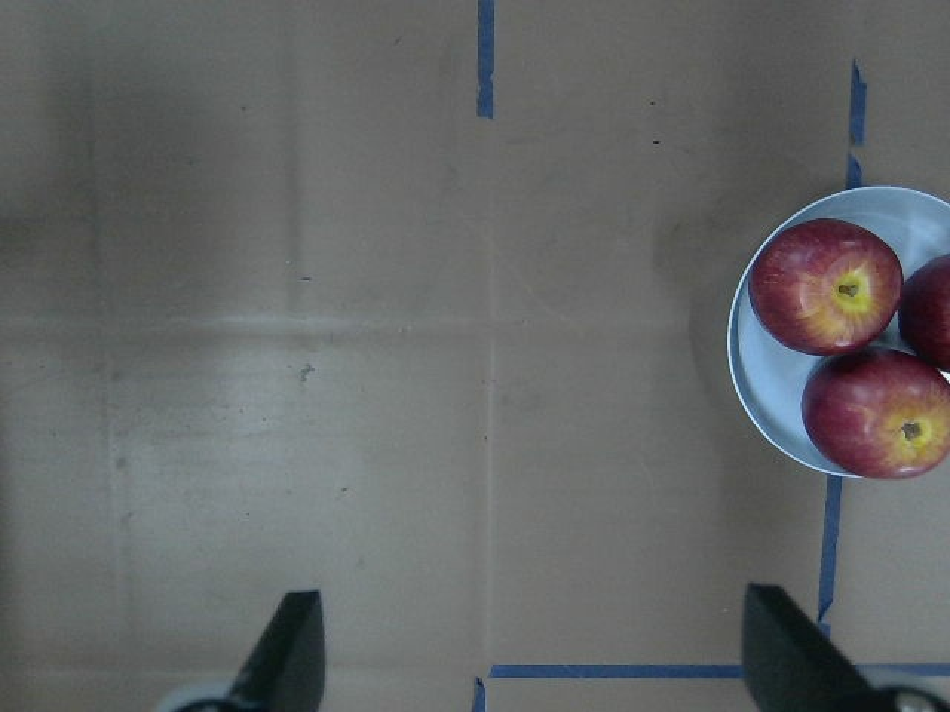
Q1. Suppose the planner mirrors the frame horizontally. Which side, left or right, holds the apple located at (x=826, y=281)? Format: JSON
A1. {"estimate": "left"}

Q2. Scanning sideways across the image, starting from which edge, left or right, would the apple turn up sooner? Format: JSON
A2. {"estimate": "right"}

